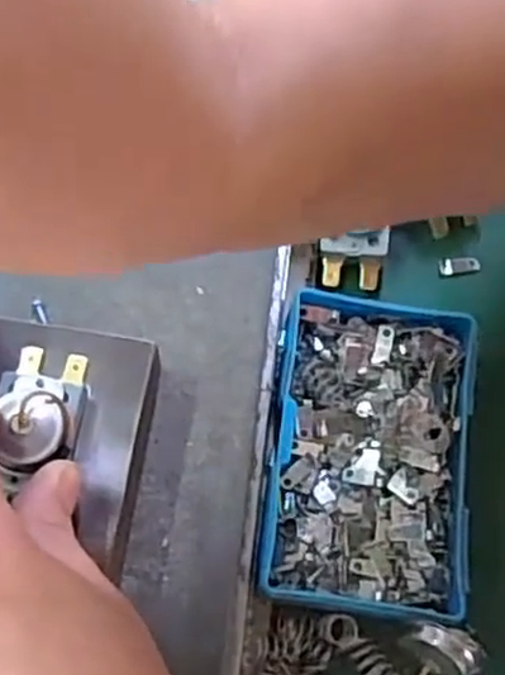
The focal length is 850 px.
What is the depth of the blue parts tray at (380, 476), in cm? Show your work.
Endpoints: (367, 299), (367, 614)
True size ≈ 11.8 cm
Apparent size = 614 - 299 = 315 px
Distance = focal length × true size / apparent size = 850 × 11.8 / 315 = 31.8 cm
